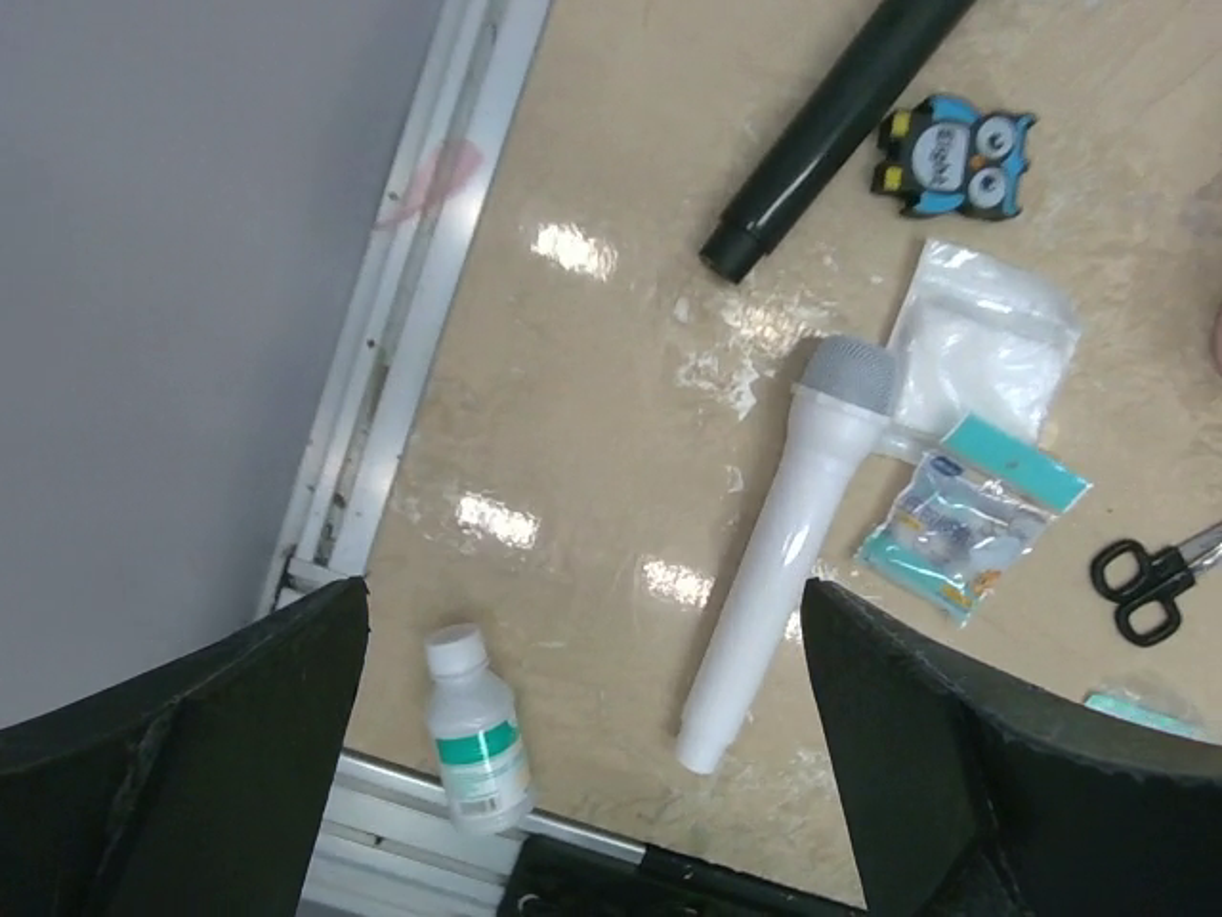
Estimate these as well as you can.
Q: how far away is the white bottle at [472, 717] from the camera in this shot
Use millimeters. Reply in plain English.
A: The depth of the white bottle at [472, 717] is 363 millimeters.
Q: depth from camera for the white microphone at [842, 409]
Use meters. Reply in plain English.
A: In camera coordinates, the white microphone at [842, 409] has a depth of 0.340 meters.
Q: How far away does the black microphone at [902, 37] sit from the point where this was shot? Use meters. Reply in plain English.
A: The distance from the camera to the black microphone at [902, 37] is 0.328 meters.
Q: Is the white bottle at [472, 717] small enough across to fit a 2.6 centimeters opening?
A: no
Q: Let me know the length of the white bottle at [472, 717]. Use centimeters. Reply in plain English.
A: Judging from the image, the white bottle at [472, 717] is about 10.5 centimeters long.
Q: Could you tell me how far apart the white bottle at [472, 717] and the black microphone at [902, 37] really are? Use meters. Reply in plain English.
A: The black microphone at [902, 37] lies at a distance from the white bottle at [472, 717] of about 0.373 meters.
